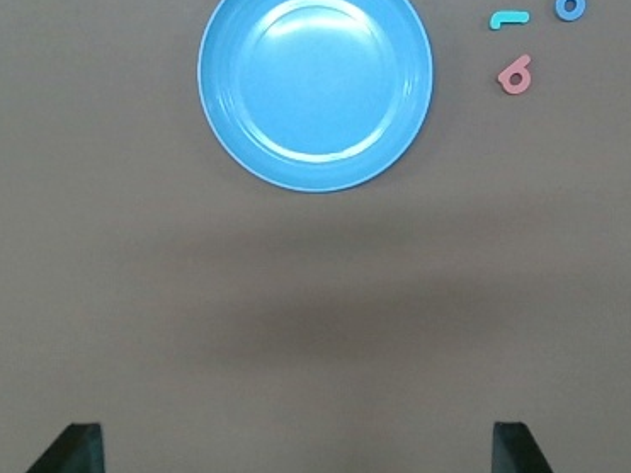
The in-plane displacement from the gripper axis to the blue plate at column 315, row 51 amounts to 1.3cm left and 14.3cm up.
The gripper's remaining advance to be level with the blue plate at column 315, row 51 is 41.8cm.
